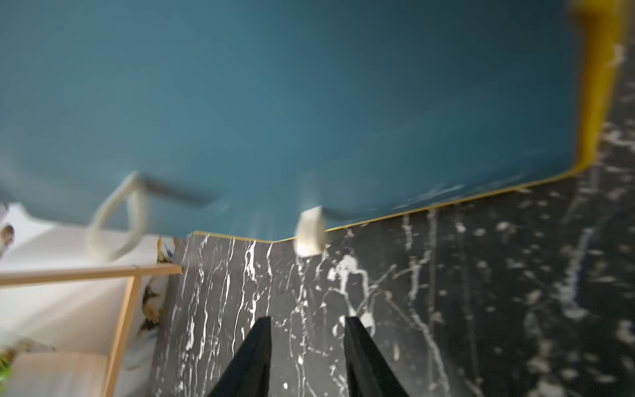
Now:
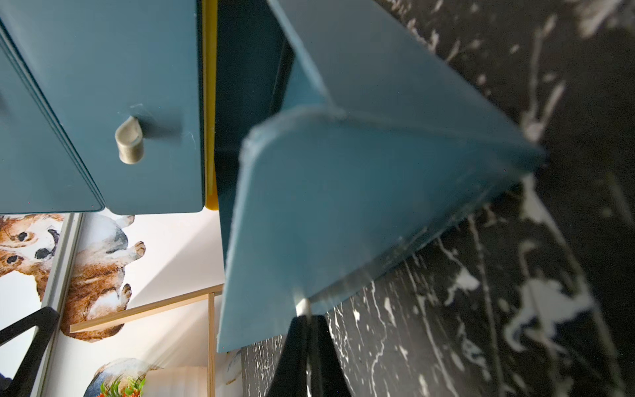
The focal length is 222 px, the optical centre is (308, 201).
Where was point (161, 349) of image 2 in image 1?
[42, 320]
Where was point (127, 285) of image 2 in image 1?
[4, 228]
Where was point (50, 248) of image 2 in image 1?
out of view
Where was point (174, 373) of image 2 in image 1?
[57, 362]
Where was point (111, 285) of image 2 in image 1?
out of view
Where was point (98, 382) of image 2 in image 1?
out of view
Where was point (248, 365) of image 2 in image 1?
[164, 369]
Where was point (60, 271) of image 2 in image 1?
out of view
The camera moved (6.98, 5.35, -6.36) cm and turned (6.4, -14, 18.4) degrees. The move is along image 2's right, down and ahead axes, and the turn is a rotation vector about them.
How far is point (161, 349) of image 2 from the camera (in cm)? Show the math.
Match in image 1: (42, 320)
Lens distortion: small, but non-square pixels can throw off triangulation
Estimated depth ≈ 56.4 cm
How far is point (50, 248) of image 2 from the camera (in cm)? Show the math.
Match in image 1: out of view, so can't triangulate
Estimated depth ≈ 56.1 cm
